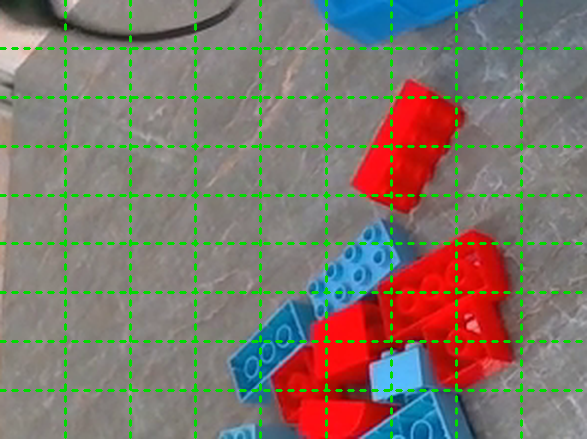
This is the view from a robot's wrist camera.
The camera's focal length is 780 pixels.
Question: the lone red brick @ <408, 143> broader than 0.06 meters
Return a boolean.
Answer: False

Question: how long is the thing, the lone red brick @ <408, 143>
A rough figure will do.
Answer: Judging from the image, the lone red brick @ <408, 143> is about 0.06 meters long.

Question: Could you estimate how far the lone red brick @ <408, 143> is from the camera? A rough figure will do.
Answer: The camera sees the lone red brick @ <408, 143> at a depth of 0.40 meters.

